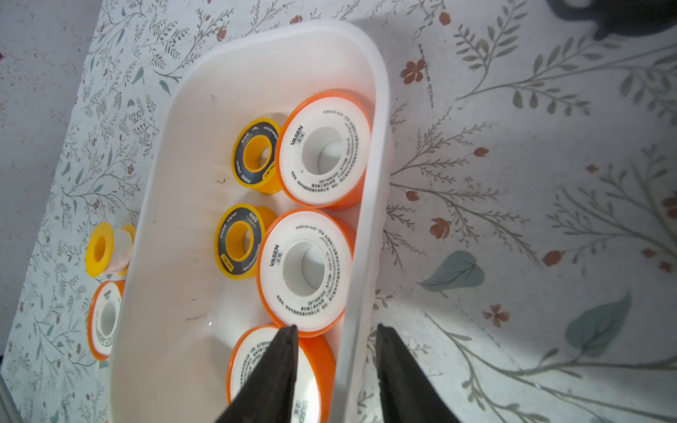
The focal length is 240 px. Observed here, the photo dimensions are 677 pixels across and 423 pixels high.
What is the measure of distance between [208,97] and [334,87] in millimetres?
95

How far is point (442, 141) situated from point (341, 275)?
0.099 metres

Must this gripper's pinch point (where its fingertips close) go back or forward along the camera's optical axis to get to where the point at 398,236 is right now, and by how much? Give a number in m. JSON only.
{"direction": "forward", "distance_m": 0.056}

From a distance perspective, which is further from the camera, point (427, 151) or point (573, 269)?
point (427, 151)

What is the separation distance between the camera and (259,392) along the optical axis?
64 millimetres

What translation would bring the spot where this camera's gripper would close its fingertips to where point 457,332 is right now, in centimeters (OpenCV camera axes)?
(6.7, 1.4, 3.5)

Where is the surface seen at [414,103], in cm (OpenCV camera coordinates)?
(5.4, -6.5, 15.9)

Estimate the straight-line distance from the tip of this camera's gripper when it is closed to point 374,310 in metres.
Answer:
0.063

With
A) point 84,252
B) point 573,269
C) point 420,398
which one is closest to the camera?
point 420,398

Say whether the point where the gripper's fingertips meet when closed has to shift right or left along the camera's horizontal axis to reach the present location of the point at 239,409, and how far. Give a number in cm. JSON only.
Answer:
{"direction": "left", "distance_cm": 2.4}

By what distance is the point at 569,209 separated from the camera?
0.385 feet

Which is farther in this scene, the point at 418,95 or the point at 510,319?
the point at 418,95

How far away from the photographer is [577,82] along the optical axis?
12.3cm

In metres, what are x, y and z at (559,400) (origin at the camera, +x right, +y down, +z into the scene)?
(0.104, 0.084, 0.110)

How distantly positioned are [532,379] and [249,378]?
133mm

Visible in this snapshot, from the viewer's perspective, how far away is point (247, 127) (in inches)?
7.79

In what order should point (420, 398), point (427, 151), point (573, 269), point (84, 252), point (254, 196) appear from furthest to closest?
1. point (84, 252)
2. point (254, 196)
3. point (427, 151)
4. point (573, 269)
5. point (420, 398)

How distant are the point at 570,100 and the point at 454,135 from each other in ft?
0.182

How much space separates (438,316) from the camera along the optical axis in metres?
0.135

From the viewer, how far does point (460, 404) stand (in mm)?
125

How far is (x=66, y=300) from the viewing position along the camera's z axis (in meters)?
0.344

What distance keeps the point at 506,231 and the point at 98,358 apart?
376 millimetres

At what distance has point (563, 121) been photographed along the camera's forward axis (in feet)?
0.405

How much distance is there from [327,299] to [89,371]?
36.2 cm

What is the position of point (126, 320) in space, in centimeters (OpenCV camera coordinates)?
(-14.1, 7.1, 15.9)

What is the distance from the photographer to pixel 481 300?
0.128 metres
